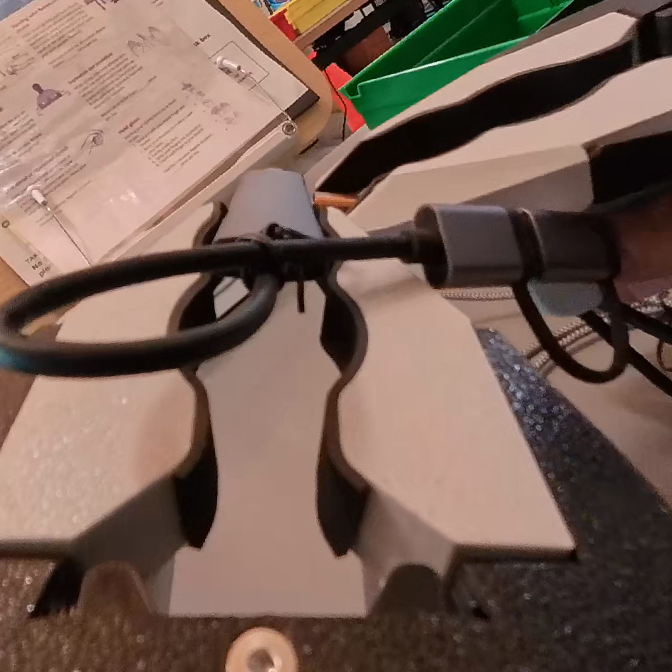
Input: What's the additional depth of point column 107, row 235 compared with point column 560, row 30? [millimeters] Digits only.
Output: 230
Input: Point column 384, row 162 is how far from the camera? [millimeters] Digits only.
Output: 169
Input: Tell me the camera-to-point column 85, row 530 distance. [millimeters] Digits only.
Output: 64
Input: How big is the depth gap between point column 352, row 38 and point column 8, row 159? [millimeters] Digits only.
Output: 1592
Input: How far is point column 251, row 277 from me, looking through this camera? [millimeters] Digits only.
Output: 106
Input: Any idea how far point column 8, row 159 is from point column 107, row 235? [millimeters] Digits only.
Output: 101
